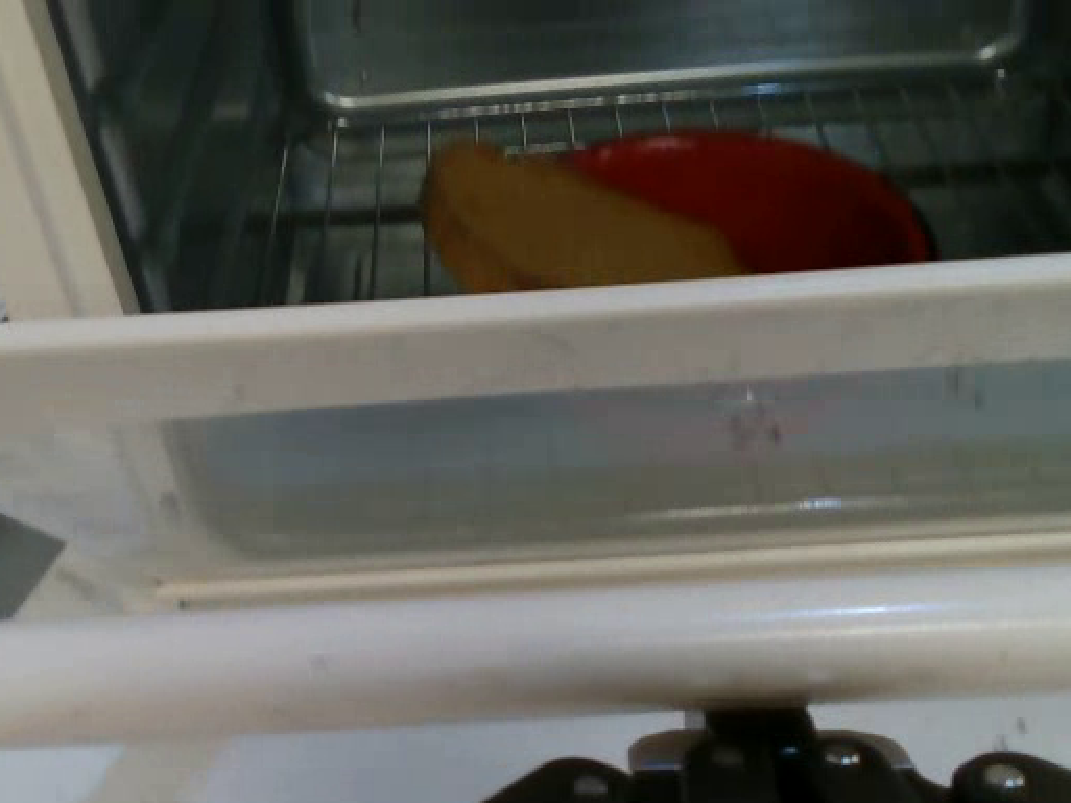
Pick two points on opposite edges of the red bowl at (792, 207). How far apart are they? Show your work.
True size: about 4.8 cm
Opposite edges: (749, 265), (754, 136)
Apparent size = sqrt((754 - 749)^2 + (265 - 136)^2) = 129 px
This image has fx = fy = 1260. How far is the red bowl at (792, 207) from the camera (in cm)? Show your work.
Depth = focal length * true size / apparent size = 1260 * 4.8 / 129 = 46.9 cm
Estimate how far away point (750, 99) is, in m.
0.640
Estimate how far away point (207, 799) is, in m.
0.421
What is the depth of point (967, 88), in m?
0.639
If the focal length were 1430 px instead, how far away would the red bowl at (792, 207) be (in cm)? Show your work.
Depth = focal length * true size / apparent size = 1430 * 4.8 / 129 = 53.2 cm
